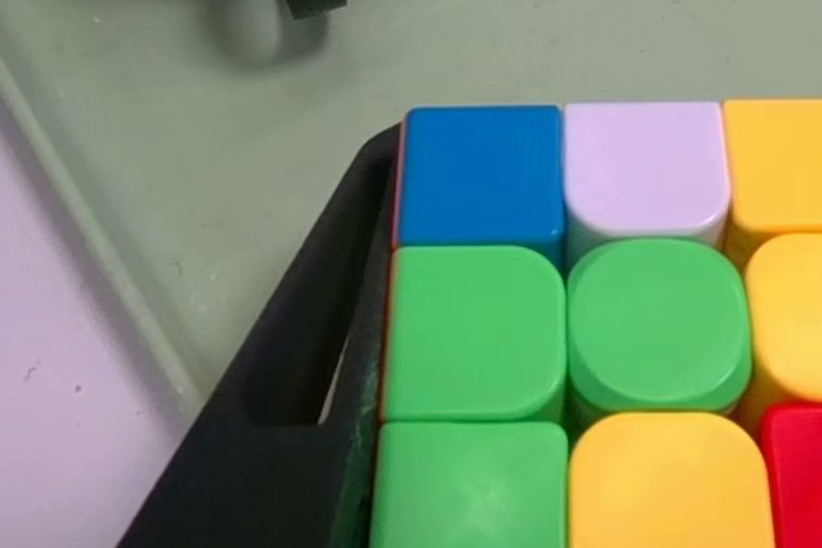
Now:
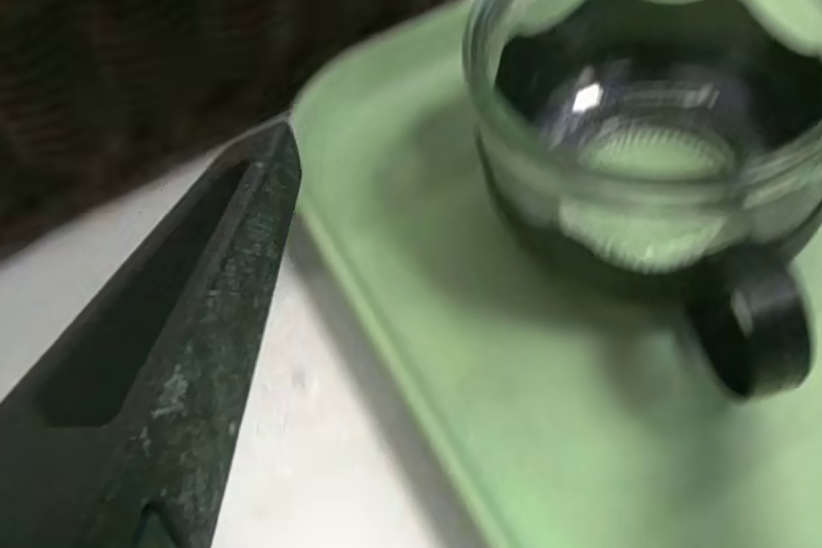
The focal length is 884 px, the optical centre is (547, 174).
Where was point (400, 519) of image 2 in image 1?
out of view
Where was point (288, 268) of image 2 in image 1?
out of view
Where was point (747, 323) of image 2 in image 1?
out of view
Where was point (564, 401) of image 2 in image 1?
[159, 52]
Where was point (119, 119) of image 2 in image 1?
out of view
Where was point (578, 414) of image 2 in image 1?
[171, 63]
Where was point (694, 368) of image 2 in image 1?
[291, 16]
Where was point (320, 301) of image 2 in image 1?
out of view
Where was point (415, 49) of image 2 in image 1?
out of view
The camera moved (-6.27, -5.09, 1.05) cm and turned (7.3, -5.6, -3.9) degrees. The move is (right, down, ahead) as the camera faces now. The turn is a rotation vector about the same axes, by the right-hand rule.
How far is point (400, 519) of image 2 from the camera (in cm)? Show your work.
In image 1: out of view, so can't triangulate
Depth ≈ 16.5 cm
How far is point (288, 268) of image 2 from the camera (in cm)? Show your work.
In image 1: out of view, so can't triangulate
Depth ≈ 20.0 cm
